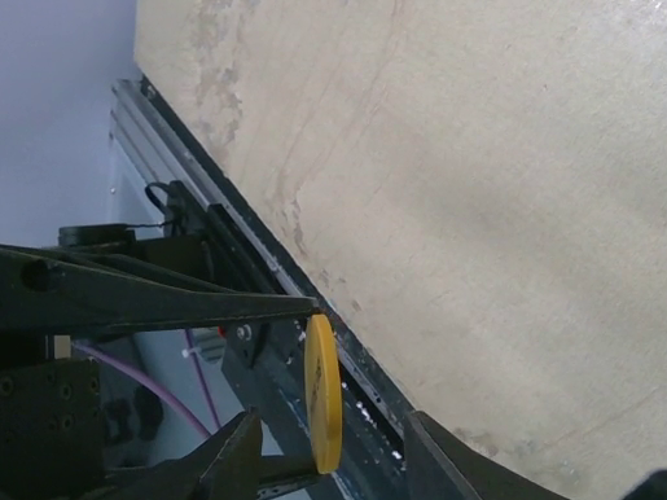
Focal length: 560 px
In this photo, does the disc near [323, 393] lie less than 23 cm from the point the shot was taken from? Yes.
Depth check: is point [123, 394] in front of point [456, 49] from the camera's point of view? No.
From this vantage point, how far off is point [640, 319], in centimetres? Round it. 21
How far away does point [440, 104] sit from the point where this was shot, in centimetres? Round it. 28
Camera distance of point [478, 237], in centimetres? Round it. 27
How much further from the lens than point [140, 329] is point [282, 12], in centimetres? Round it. 23
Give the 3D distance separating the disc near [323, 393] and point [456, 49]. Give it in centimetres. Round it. 18
